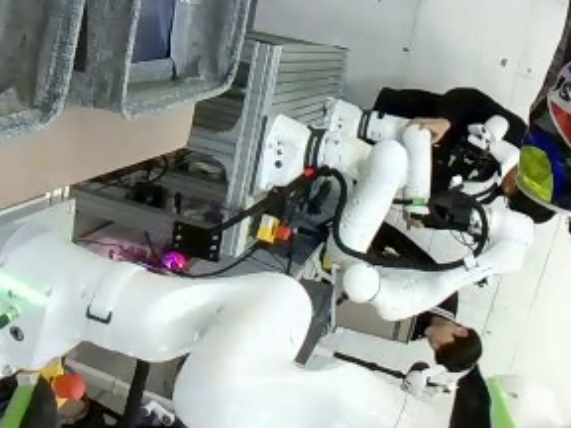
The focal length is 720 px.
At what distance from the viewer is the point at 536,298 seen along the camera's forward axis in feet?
10.93

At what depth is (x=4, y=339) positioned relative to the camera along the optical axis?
0.89 metres

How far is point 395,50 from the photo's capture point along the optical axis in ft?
10.88

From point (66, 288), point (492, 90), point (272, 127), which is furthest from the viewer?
point (492, 90)

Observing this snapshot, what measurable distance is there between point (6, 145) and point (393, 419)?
1.640 feet

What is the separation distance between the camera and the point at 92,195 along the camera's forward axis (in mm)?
2128

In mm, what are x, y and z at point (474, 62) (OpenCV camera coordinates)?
(887, -697, 3219)

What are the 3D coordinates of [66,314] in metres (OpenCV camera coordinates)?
(-0.271, 0.125, 0.859)

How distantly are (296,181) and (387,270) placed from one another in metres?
0.36

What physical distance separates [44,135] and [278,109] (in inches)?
56.25

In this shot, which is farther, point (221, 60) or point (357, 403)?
point (221, 60)

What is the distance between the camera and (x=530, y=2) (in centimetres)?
307.5

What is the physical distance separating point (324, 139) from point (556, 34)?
5.626 ft

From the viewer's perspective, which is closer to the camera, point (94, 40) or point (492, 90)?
point (94, 40)

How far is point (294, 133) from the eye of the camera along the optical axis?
6.472 ft

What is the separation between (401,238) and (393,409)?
1220 millimetres

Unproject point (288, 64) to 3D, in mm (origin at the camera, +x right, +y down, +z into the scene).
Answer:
(12, -429, 2036)

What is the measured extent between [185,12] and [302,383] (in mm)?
471

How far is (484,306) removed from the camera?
3426 mm

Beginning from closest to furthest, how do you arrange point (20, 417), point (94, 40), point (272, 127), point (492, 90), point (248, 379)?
1. point (20, 417)
2. point (94, 40)
3. point (248, 379)
4. point (272, 127)
5. point (492, 90)

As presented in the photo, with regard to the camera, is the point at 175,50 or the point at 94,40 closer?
the point at 94,40

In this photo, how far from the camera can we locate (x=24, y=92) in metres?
0.56

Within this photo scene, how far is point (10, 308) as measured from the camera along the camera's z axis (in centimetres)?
85.9
